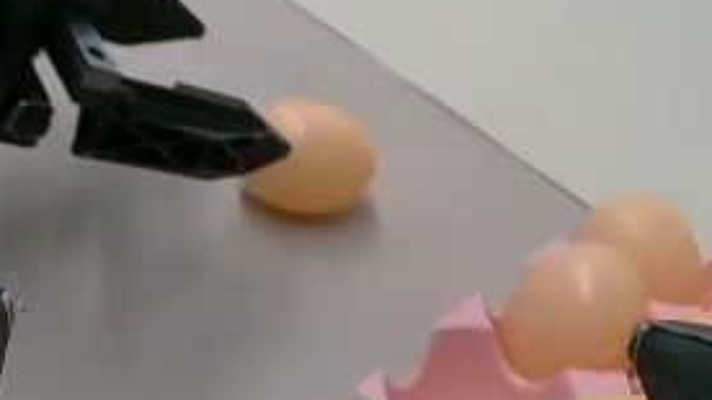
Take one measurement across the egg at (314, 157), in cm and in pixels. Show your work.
Physical size: about 4.0 cm
Edges: (296, 218), (330, 107)
Size in pixels = sqrt((330 - 296)^2 + (218 - 107)^2) = 116 px
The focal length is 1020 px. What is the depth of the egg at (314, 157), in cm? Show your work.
Depth = focal length * physical size / size in pixels = 1020 * 4.0 / 116 = 35.2 cm
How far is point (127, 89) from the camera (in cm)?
27.9
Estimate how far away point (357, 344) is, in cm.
32.0
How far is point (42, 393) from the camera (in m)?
0.289
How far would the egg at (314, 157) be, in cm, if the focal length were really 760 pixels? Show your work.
Depth = focal length * physical size / size in pixels = 760 * 4.0 / 116 = 26.2 cm
